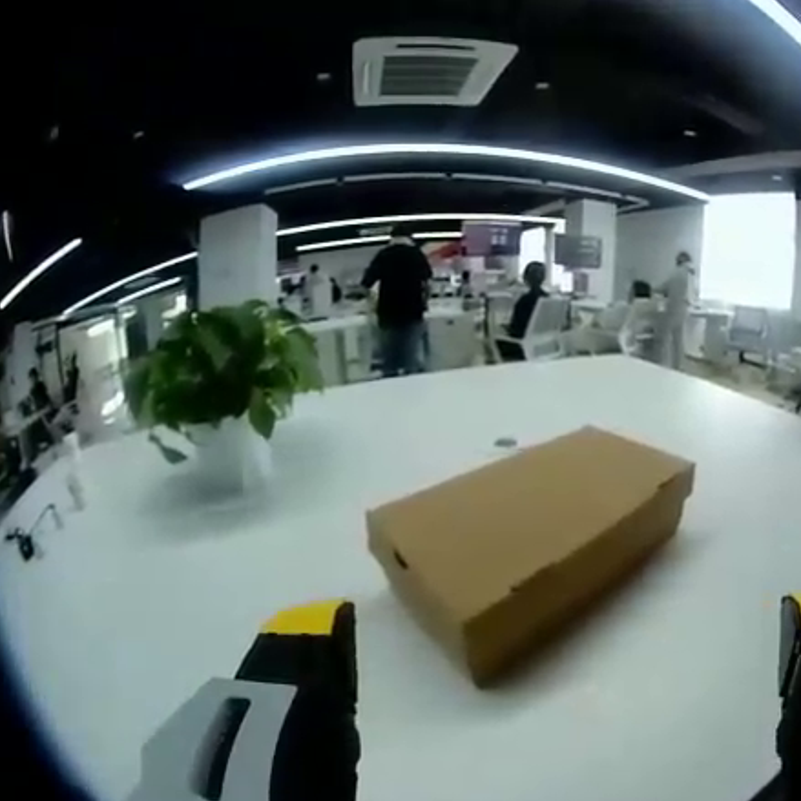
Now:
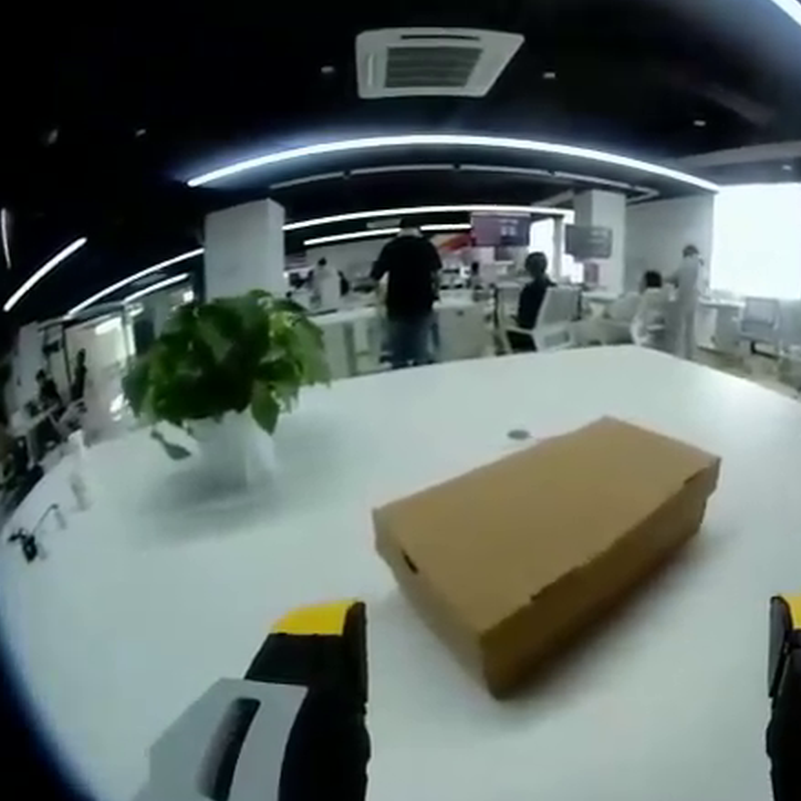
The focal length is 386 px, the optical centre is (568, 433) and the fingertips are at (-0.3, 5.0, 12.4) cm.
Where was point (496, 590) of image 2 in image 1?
[479, 584]
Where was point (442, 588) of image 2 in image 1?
[431, 582]
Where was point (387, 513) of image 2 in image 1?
[380, 514]
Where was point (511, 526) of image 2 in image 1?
[495, 526]
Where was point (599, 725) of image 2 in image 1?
[578, 713]
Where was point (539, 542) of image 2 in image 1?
[520, 541]
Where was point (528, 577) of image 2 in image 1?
[509, 572]
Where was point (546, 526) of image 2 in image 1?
[527, 526]
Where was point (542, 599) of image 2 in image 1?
[522, 591]
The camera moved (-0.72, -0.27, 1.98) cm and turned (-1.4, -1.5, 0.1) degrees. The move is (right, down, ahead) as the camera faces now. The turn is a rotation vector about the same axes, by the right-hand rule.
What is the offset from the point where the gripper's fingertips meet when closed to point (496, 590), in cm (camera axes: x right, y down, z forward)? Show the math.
In image 1: (479, 584)
Lens distortion: small
With the camera's turn undone = (479, 584) rotated by (1.4, 1.5, -0.1) degrees = (491, 573)
Parallax in y = 573 − 590 = -17 px
Pixels from centre = 573 − 433 = 140 px
Depth = (focal length × move down − pixels from centre × move ahead) ÷ parallax = (386 × (-0.27) − 140 × 1.98) ÷ (-17) = (-104.22 − 277.2) ÷ (-17) = -381.42 ÷ (-17) = 22.4 cm
Right of the camera ≈ -4.5 cm
Down from the camera ≈ 9.8 cm
From the fingertips = (right, down, depth) − fingertips = (-4.5, 9.8, 22.4) − (-0.3, 5.0, 12.4) = (-4.2, 4.8, 10.0) cm
Between the fingers? no
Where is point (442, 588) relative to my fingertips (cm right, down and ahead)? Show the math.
In image 1: (431, 582)
Lens distortion: too large to triangulate
Depth ≈ 21.3 cm
Right of the camera ≈ -7.7 cm
Down from the camera ≈ 9.5 cm
From the fingertips = (right, down, depth) − fingertips = (-7.7, 9.5, 21.3) − (-0.3, 5.0, 12.4) = (-7.4, 4.5, 8.9) cm
Between the fingers? no
